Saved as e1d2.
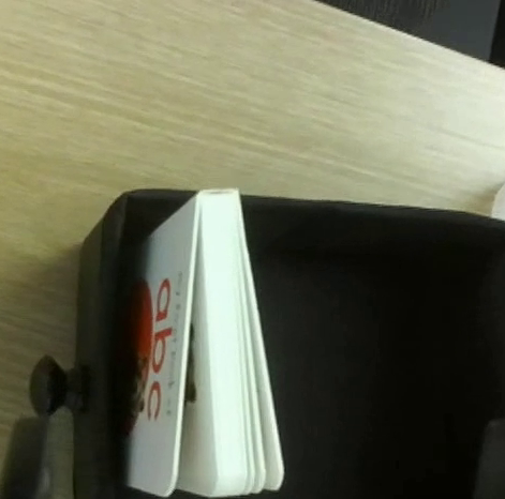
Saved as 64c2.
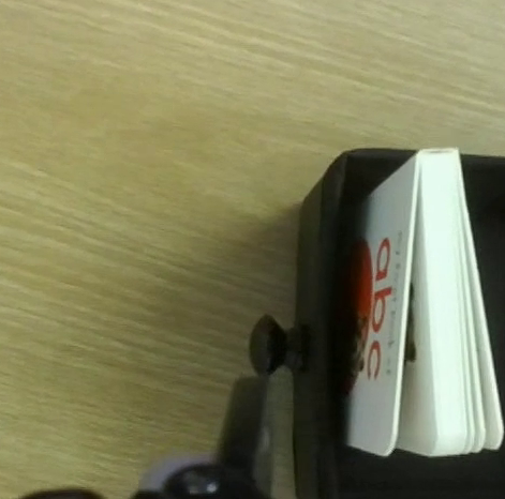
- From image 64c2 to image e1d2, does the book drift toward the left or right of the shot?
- Left.
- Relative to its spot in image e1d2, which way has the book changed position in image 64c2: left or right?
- Right.
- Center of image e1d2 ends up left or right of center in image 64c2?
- Right.
